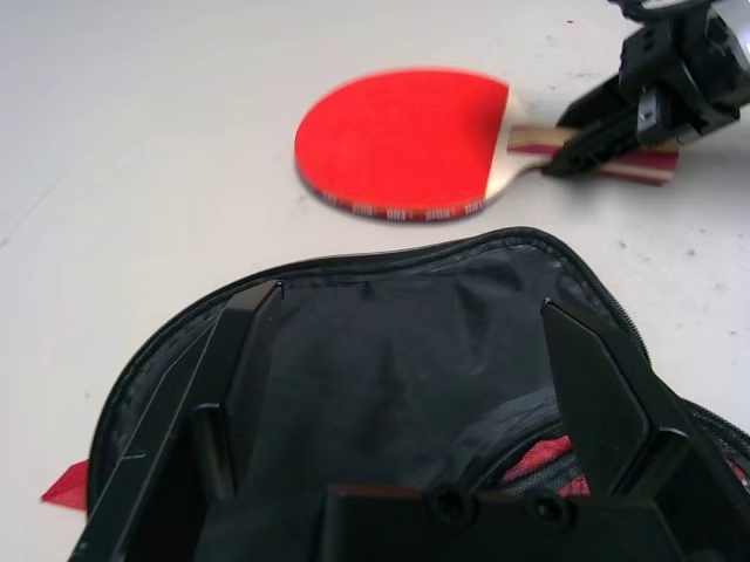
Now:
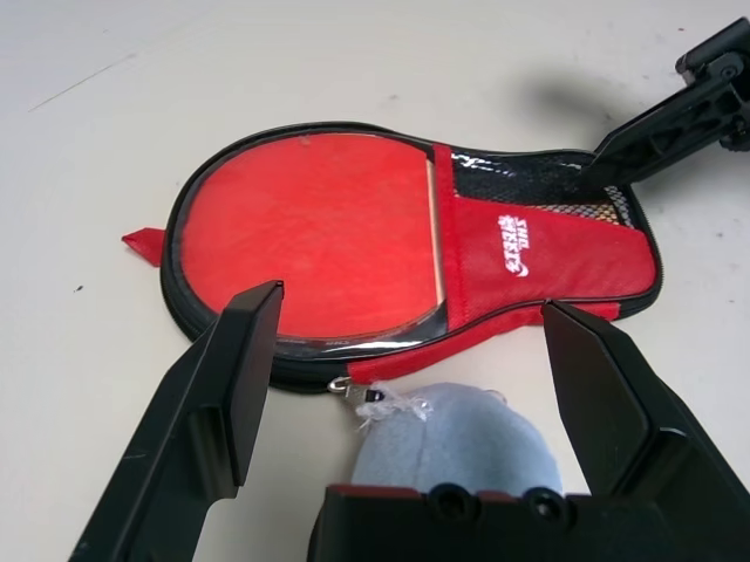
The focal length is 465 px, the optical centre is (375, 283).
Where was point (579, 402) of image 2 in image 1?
on the gripper
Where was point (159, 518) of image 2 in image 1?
on the gripper
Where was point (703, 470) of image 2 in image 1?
on the gripper
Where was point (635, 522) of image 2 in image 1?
on the gripper
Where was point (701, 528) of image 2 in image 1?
on the gripper
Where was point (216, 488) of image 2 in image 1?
on the gripper
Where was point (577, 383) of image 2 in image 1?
on the gripper
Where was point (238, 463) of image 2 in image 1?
on the gripper
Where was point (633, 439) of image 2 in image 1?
on the gripper
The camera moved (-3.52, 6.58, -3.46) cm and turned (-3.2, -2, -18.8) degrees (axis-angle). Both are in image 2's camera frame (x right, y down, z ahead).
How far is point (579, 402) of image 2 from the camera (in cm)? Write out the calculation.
Match in image 1: it moves with the camera, so can't triangulate
Depth by eye ~ 10.4 cm
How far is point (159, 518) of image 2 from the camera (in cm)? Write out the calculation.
Match in image 1: it moves with the camera, so can't triangulate
Depth by eye ~ 6.5 cm
